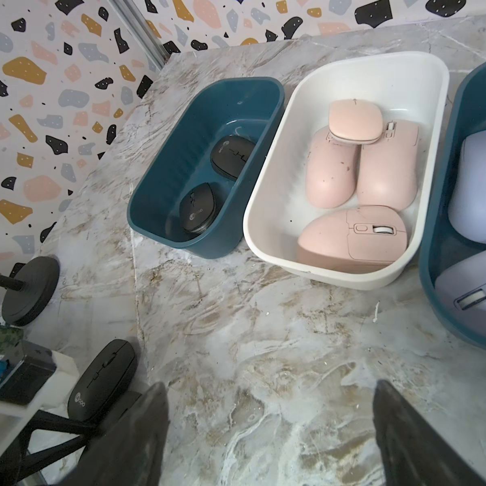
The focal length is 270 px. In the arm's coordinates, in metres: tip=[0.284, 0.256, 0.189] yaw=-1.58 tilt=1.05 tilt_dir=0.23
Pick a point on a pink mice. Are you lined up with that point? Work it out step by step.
Pink mice: at (354, 240)
Going straight down, the gripper lands at: (351, 408)
Offset right in the picture ≈ 0.028 m
Offset up in the picture ≈ 0.125 m
Picture right, in the arm's axes = (cos(yaw), sin(yaw)) = (cos(-1.58), sin(-1.58)) = (-0.009, -1.000)
Picture up, in the arm's axes = (-sin(yaw), cos(yaw)) = (1.000, -0.009)
Move = offset right × picture right + offset up × picture up = 0.028 × (-0.009, -1.000) + 0.125 × (1.000, -0.009) = (0.125, -0.029) m
Goal = tip + move = (0.284, 0.256) + (0.125, -0.029) = (0.409, 0.227) m
Length of the move = √(0.125² + (-0.029)²) = 0.128 m
Lined up (within 0.02 m)? 0.128 ≥ 0.02, so no
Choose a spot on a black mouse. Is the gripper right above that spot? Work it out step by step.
Black mouse: at (230, 154)
Going straight down, the gripper lands at: (351, 408)
Offset right in the picture ≈ -0.118 m
Offset up in the picture ≈ 0.286 m
Picture right, in the arm's axes = (cos(yaw), sin(yaw)) = (cos(-1.58), sin(-1.58)) = (-0.009, -1.000)
Picture up, in the arm's axes = (-sin(yaw), cos(yaw)) = (1.000, -0.009)
Move = offset right × picture right + offset up × picture up = -0.118 × (-0.009, -1.000) + 0.286 × (1.000, -0.009) = (0.287, 0.115) m
Goal = tip + move = (0.284, 0.256) + (0.287, 0.115) = (0.571, 0.371) m
Length of the move = √(0.287² + 0.115²) = 0.309 m
Lined up (within 0.02 m)? 0.309 ≥ 0.02, so no
